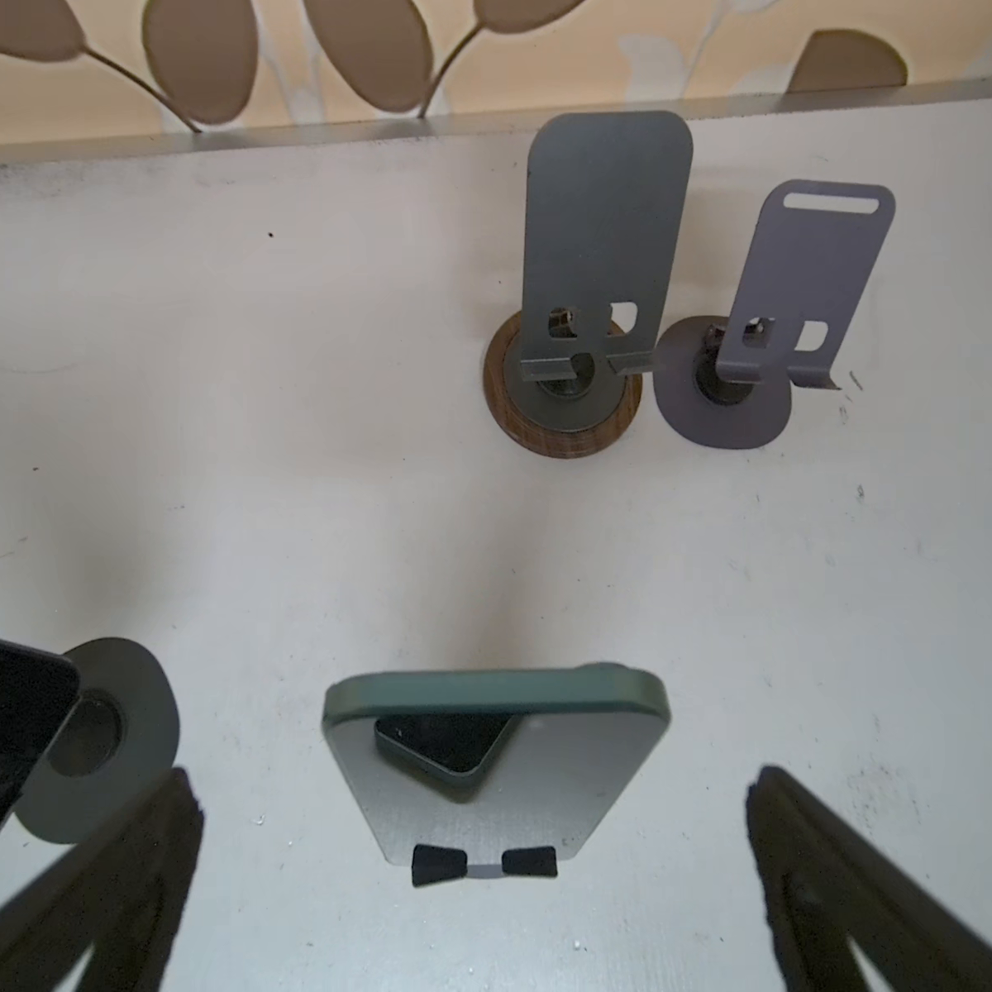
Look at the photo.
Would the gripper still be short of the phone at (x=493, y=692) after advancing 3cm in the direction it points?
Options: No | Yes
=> No
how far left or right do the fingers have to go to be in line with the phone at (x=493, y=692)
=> 0.5cm to the right
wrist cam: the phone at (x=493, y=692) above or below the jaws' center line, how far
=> 0.7cm up
